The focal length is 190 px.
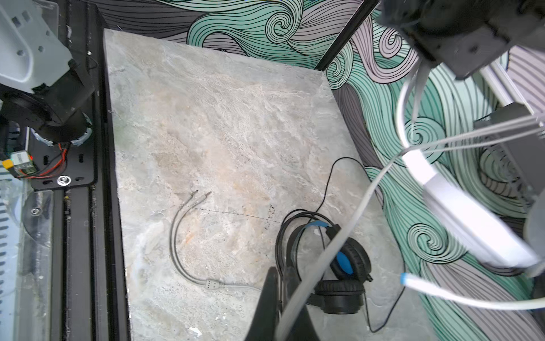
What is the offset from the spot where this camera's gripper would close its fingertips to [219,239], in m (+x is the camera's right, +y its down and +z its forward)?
(-0.124, 0.087, 0.298)

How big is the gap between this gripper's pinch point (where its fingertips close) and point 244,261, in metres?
0.34

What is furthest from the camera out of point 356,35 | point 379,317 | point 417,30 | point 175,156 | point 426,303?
point 356,35

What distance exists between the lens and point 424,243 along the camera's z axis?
60.3 cm

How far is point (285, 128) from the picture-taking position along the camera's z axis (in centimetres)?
59.8

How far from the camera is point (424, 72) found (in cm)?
19.0

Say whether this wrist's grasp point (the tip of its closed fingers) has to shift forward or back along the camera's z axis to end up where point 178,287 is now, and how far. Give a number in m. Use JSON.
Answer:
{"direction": "forward", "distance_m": 0.240}

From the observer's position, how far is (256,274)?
0.40m

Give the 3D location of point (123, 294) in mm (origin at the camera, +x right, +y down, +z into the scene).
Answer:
(-248, 186, 301)

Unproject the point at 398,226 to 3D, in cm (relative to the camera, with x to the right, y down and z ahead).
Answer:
(40.7, 18.8, 66.1)

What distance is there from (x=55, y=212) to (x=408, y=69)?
87.2 cm

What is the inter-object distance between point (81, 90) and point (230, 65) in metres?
0.40

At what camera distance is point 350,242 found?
1.471ft

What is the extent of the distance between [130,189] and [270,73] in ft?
1.71

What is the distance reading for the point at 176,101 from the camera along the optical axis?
1.505 ft

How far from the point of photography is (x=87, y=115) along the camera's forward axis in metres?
0.35

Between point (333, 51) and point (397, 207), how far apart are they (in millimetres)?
616

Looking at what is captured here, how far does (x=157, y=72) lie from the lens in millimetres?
461

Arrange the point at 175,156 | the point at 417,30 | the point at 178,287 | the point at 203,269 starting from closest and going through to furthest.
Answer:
the point at 417,30 → the point at 178,287 → the point at 203,269 → the point at 175,156

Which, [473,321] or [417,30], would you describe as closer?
[417,30]

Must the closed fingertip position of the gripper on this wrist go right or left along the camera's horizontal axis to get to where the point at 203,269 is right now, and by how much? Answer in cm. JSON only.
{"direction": "left", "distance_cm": 14.3}

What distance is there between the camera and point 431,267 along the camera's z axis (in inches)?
23.40

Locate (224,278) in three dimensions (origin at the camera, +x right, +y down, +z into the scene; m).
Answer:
(-0.108, 0.201, 0.371)

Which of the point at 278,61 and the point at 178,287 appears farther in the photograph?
the point at 278,61

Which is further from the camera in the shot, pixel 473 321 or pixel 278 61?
pixel 278 61

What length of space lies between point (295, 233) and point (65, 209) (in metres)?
0.42

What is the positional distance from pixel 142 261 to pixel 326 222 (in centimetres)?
38.8
